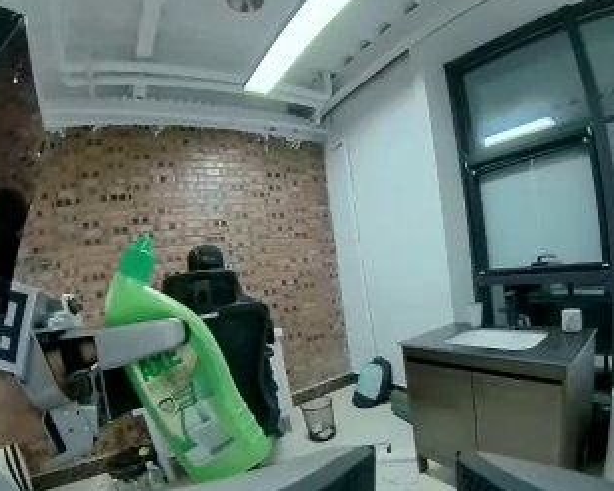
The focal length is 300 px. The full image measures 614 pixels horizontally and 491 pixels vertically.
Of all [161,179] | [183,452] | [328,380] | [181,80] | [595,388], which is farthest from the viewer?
[328,380]

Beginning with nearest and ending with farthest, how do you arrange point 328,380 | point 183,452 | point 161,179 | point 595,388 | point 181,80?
point 183,452
point 595,388
point 181,80
point 161,179
point 328,380

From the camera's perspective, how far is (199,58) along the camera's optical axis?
7.049ft

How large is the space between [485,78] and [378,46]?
82.1 centimetres

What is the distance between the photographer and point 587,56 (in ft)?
3.73

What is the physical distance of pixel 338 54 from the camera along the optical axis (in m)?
2.31

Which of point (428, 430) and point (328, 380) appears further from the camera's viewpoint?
point (328, 380)

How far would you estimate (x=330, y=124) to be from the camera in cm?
288.8

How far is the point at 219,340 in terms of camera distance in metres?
1.17

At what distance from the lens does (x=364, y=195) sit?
2.46m

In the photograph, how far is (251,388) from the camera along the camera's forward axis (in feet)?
4.13

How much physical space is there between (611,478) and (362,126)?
108.07 inches

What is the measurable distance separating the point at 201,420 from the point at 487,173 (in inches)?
81.99

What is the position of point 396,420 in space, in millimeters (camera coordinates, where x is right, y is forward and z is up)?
(565, 1819, -1227)

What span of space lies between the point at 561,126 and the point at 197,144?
2.54 m

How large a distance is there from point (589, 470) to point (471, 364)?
0.89 m

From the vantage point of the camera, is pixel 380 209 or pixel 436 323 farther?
pixel 380 209

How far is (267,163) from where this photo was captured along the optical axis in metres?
2.76

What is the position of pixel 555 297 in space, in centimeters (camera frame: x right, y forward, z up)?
(144.1, 134.6, -26.1)

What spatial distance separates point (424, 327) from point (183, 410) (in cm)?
192.8

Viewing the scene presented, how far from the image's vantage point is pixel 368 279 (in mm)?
2471

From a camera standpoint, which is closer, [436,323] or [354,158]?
[436,323]

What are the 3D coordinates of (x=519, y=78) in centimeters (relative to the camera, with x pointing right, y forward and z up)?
(126.1, 155.8, 117.5)
